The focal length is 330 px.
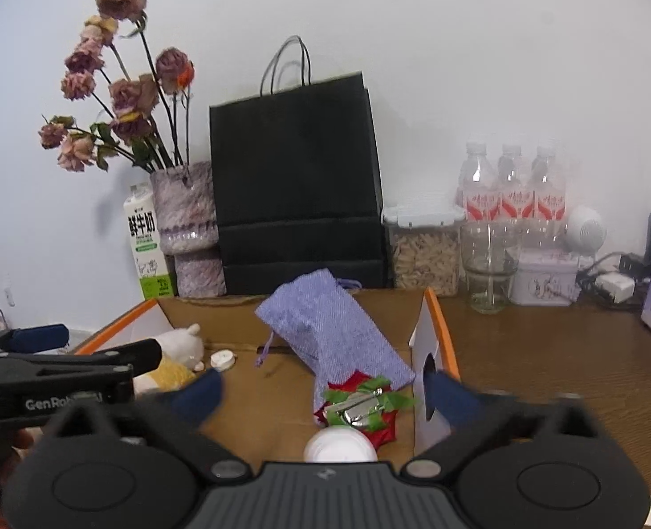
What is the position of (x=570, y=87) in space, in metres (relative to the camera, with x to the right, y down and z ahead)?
(0.425, -0.324, 0.401)

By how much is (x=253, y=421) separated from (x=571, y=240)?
1.744 feet

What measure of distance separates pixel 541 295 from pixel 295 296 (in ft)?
1.132

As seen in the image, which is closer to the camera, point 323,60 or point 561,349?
point 561,349

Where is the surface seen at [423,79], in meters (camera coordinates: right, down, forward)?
(0.160, -0.310, 0.473)

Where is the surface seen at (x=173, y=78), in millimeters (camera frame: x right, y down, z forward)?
(-217, -274, 390)

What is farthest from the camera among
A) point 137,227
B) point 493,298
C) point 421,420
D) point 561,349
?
point 137,227

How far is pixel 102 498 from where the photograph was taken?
0.036 metres

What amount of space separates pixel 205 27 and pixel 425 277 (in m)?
0.638

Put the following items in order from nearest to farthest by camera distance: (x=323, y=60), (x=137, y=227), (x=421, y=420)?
(x=421, y=420)
(x=323, y=60)
(x=137, y=227)

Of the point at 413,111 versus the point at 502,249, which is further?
the point at 413,111

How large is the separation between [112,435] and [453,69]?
59.9cm

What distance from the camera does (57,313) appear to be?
2.951 ft

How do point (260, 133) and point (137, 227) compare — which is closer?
point (260, 133)

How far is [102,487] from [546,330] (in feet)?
1.403

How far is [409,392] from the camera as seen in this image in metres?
0.269

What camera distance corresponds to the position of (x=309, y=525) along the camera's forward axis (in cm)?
3.9

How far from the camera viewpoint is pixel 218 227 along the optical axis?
1.677 ft

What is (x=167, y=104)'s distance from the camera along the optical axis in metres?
0.427

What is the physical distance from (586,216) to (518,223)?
13.3cm

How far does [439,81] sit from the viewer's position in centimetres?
46.7

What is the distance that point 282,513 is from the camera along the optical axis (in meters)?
0.041

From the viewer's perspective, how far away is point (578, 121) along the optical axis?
416mm
